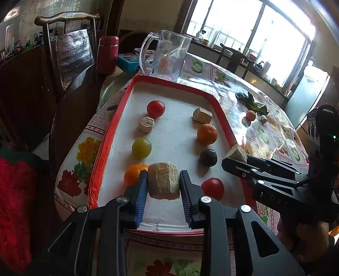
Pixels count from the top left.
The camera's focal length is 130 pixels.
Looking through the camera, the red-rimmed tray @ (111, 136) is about 6.3 inches away.
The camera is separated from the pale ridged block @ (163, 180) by 4.1 inches.
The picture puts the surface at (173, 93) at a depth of 12.0 inches.
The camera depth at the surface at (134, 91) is 10.5 inches.
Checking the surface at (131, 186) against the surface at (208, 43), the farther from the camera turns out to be the surface at (208, 43).
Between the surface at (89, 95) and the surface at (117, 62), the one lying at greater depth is the surface at (117, 62).
